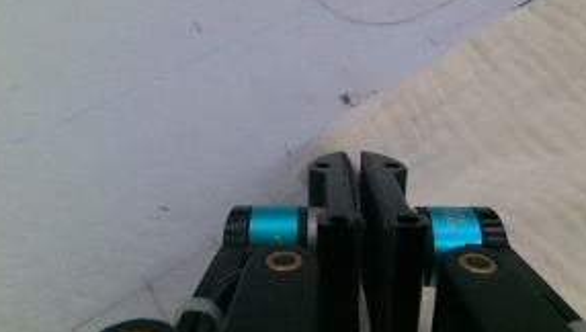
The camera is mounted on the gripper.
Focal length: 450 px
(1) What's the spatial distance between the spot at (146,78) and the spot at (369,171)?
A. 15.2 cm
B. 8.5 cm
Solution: B
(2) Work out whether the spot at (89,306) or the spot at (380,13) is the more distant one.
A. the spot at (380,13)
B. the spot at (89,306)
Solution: A
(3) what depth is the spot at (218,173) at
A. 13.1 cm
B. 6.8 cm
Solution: A
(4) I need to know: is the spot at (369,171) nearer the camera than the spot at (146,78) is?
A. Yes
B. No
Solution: A
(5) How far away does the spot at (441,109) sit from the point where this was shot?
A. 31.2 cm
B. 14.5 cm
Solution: B
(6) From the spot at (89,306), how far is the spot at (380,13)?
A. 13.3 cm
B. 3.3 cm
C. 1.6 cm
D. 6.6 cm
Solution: A
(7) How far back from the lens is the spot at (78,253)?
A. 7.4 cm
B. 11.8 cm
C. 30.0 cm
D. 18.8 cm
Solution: B
